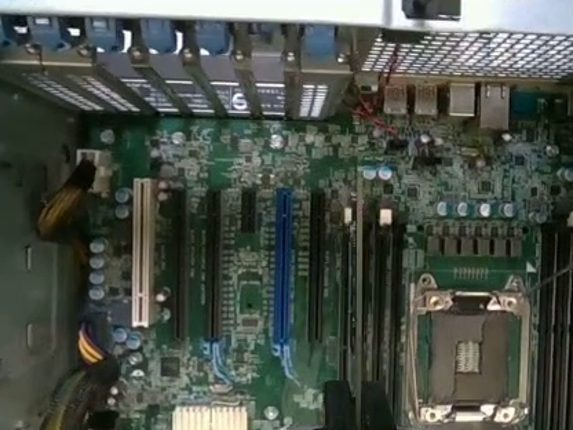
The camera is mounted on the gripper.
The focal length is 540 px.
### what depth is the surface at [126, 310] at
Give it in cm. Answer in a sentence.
The camera sees the surface at [126, 310] at a depth of 32.2 cm.

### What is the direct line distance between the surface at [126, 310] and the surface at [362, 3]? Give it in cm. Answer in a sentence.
The surface at [126, 310] and the surface at [362, 3] are 22.5 cm apart.

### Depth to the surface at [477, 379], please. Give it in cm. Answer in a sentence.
The estimated depth of the surface at [477, 379] from the camera is 32.6 cm.

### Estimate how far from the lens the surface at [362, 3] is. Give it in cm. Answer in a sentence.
The depth of the surface at [362, 3] is 17.8 cm.

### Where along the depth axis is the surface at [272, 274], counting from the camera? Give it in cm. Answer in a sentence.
Seen from the camera, the surface at [272, 274] lies at a depth of 32.9 cm.

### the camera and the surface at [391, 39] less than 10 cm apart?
no

